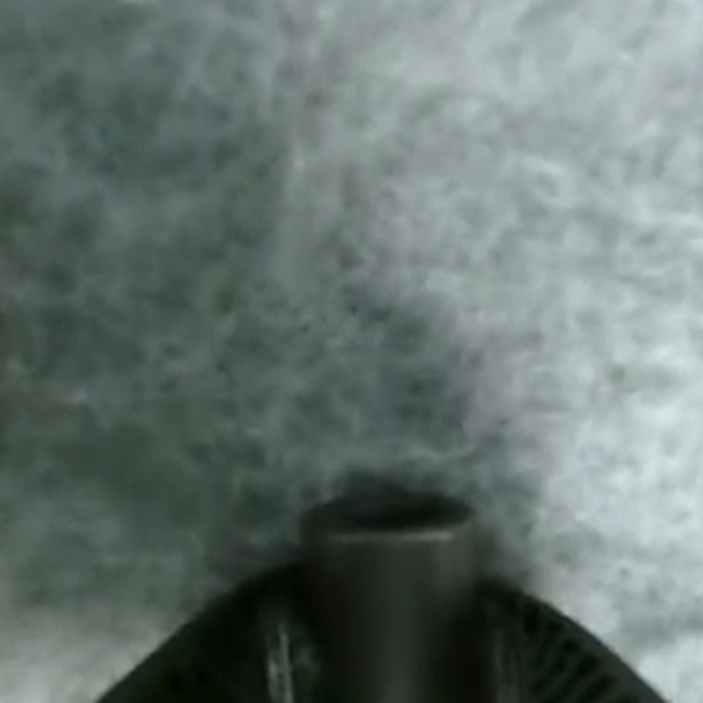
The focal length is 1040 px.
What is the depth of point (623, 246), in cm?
11.3
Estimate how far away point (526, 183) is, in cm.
11.1
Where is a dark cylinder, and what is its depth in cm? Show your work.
Pixel: (391, 560)
Edge pixels: (323, 681), (480, 669)
Size in the image = sqrt((480 - 323)**2 + (681 - 669)**2) = 157 px
Real size ~ 1.6 cm
Distance from the camera = focal length * real size / size in the image = 1040 * 1.6 / 157 = 10.6 cm
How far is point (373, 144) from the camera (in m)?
0.109
